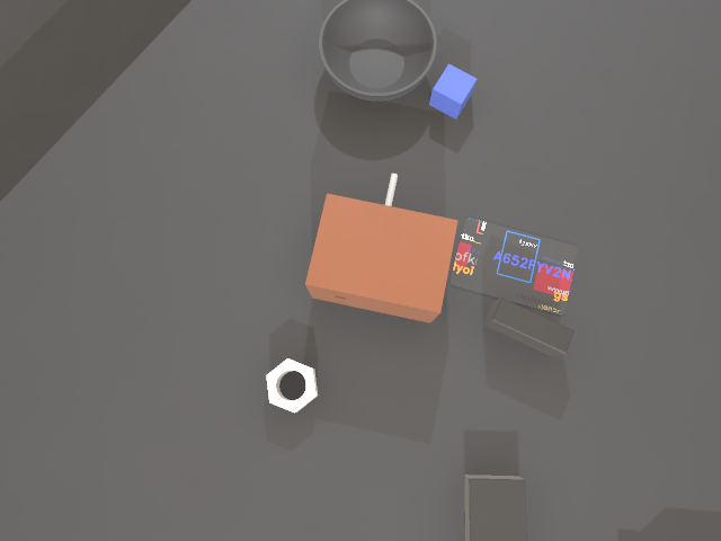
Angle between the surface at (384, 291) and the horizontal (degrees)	0°
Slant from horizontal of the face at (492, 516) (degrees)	0°
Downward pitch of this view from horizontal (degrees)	78°
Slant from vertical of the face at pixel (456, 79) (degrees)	90°
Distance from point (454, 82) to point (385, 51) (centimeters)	7 cm
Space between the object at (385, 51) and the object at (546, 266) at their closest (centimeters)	10 cm
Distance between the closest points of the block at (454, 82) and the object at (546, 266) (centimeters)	8 cm
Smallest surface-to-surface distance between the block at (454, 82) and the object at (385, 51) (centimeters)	1 cm
